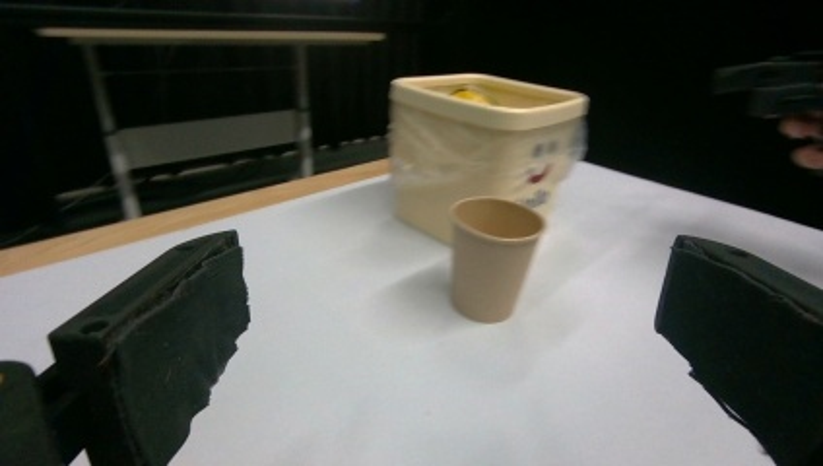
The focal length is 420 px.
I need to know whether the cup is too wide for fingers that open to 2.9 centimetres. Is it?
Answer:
Yes.
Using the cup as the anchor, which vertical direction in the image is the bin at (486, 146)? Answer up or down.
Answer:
Up.
